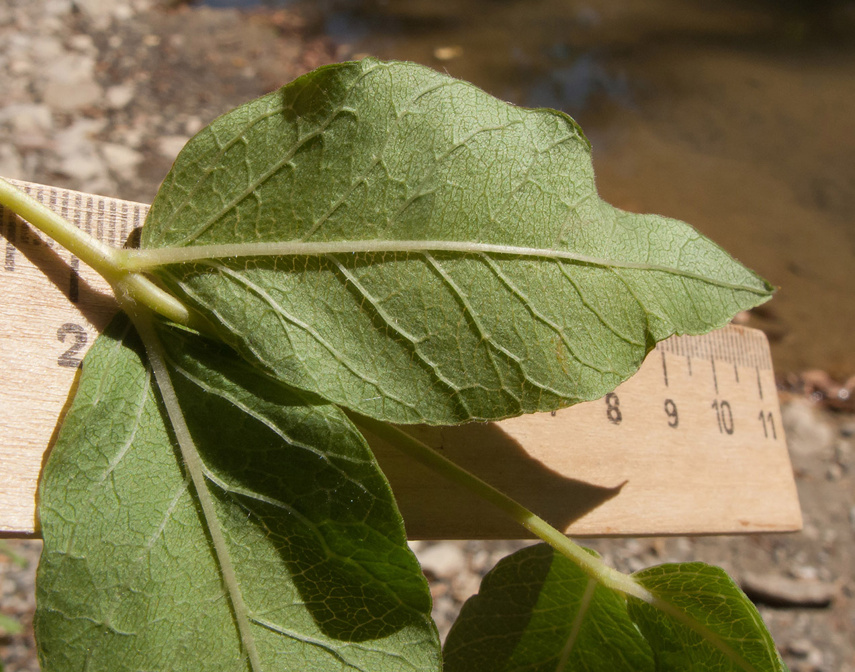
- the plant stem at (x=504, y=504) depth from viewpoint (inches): 5
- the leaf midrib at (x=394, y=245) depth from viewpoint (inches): 4
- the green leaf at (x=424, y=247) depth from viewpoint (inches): 4
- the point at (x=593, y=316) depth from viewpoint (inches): 4
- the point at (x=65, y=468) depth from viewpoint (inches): 4
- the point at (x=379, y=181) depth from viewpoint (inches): 4
